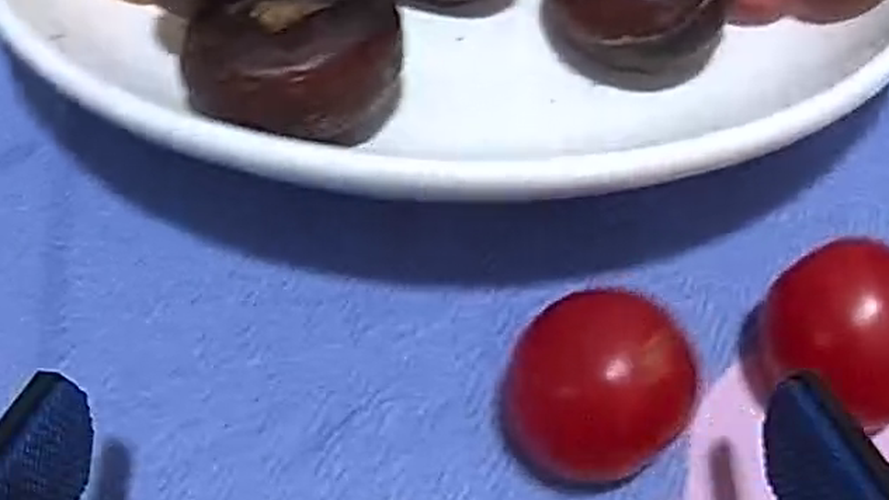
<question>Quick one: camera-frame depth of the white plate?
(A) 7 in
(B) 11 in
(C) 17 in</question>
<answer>A</answer>
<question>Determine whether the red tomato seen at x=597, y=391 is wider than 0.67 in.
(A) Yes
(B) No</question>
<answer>A</answer>
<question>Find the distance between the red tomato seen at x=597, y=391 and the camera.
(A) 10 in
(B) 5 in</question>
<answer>B</answer>
